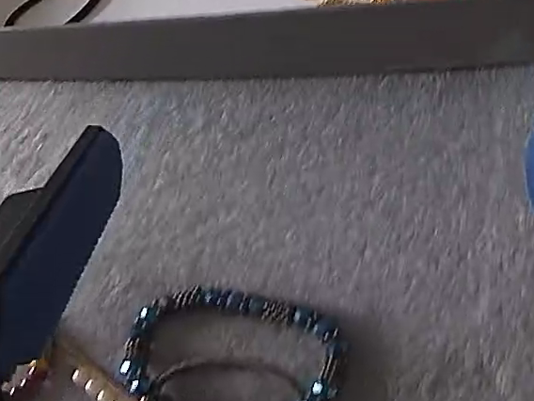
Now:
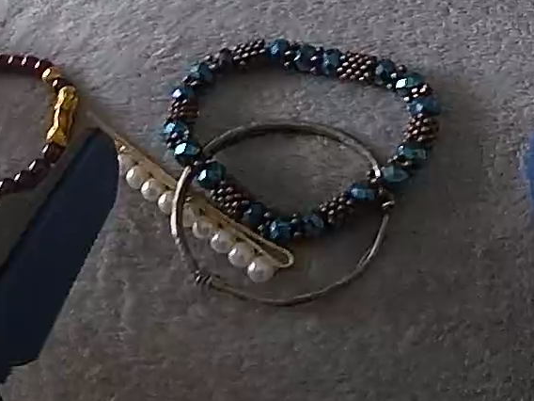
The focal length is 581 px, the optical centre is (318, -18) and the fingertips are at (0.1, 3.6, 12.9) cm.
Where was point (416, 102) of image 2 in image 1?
[328, 345]
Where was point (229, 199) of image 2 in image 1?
out of view
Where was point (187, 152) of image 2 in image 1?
[140, 388]
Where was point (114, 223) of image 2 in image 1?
out of view
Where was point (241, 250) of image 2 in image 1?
out of view
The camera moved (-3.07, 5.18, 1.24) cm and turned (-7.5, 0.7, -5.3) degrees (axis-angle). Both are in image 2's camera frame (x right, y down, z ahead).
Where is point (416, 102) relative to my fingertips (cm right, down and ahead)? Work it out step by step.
Same point in image 1: (328, 345)
Lens distortion: too large to triangulate
Estimated depth ~ 13.6 cm
Right of the camera = (x - centre x) * depth / focal length = (416 - 318) * 13.6 / 581 = 2.3 cm
Down from the camera = (y - centre y) * depth / focal length = (102 - (-18)) * 13.6 / 581 = 2.8 cm
Offset = (right, down, depth) - fingertips = (2.3, 2.8, 13.6) - (0.1, 3.6, 12.9) = (2.2, -0.8, 0.7) cm
Between the fingers? maybe
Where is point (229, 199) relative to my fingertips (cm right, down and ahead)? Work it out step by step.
Same point in image 1: out of view, so can't triangulate
Estimated depth ~ 12.5 cm
Right of the camera ~ -2.0 cm
Down from the camera ~ 4.9 cm
Offset = (right, down, depth) - fingertips = (-2.0, 4.9, 12.5) - (0.1, 3.6, 12.9) = (-2.1, 1.3, -0.4) cm
Between the fingers? maybe
